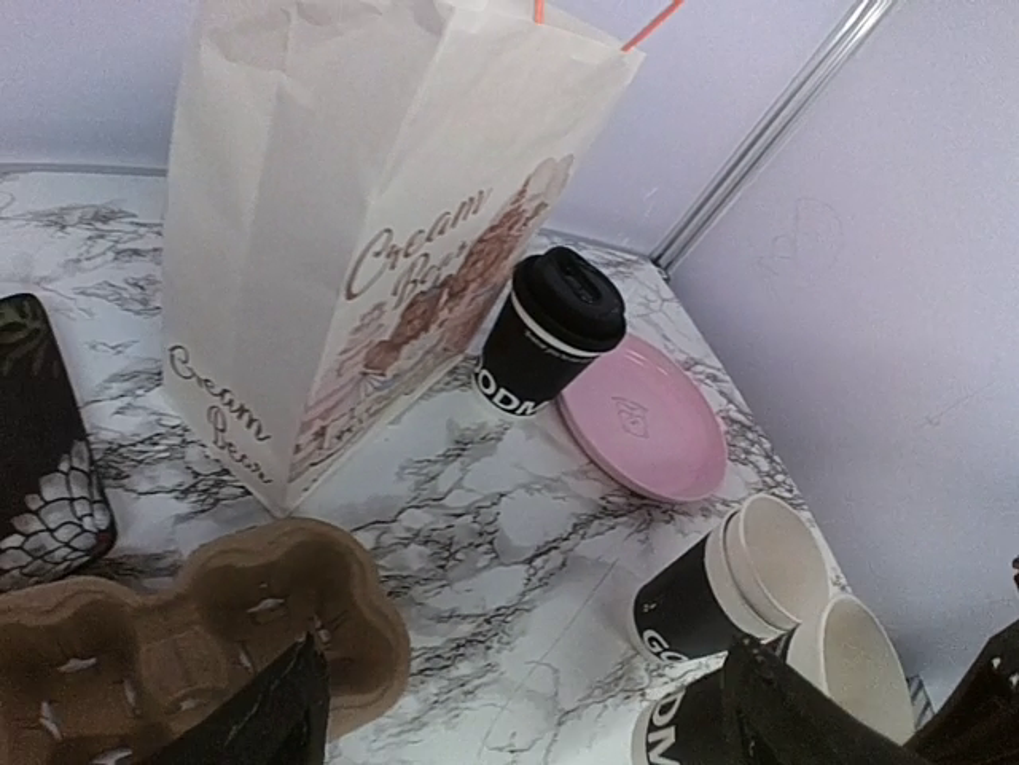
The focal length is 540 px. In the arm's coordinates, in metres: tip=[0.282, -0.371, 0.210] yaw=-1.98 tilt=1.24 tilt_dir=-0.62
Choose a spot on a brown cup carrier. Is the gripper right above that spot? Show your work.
Brown cup carrier: at (112, 670)
Going straight down, the gripper lands at: (346, 734)
Gap right in the picture ~ -0.113 m
Gap up in the picture ~ 0.005 m
Picture right, in the arm's axes = (cos(yaw), sin(yaw)) = (cos(-1.98), sin(-1.98)) = (-0.398, -0.917)
Picture up, in the arm's axes = (-sin(yaw), cos(yaw)) = (0.917, -0.398)
Move = gap right * picture right + gap up * picture up = -0.113 * (-0.398, -0.917) + 0.005 * (0.917, -0.398) = (0.050, 0.102) m
Target = tip + move = (0.282, -0.371) + (0.050, 0.102) = (0.332, -0.269) m
Distance to move = sqrt(0.050**2 + 0.102**2) = 0.114 m
Lined up (within 0.02 m)? 0.114 >= 0.02, so no
